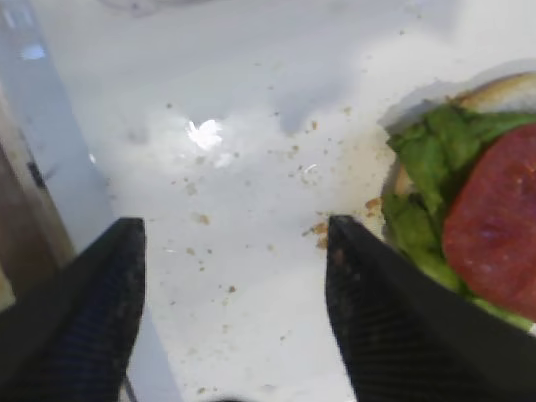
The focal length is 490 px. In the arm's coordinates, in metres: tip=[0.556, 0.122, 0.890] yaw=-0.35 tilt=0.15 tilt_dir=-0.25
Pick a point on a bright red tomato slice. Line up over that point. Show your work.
Bright red tomato slice: pixel (497, 234)
Going straight down, the gripper lands at: (211, 163)
Gap right in the picture ≈ 0.088 m
Gap up in the picture ≈ -0.016 m
Picture right, in the arm's axes = (cos(yaw), sin(yaw)) = (cos(-0.35), sin(-0.35)) = (0.939, -0.343)
Picture up, in the arm's axes = (-sin(yaw), cos(yaw)) = (0.343, 0.939)
Move = gap right × picture right + gap up × picture up = 0.088 × (0.939, -0.343) + (-0.016) × (0.343, 0.939) = (0.077, -0.045) m
New position = tip + move = (0.556, 0.122) + (0.077, -0.045) = (0.633, 0.077) m
Length of the move = √(0.077² + (-0.045)²) = 0.089 m
Lined up before moving (within 0.02 m)? 0.089 ≥ 0.02, so no
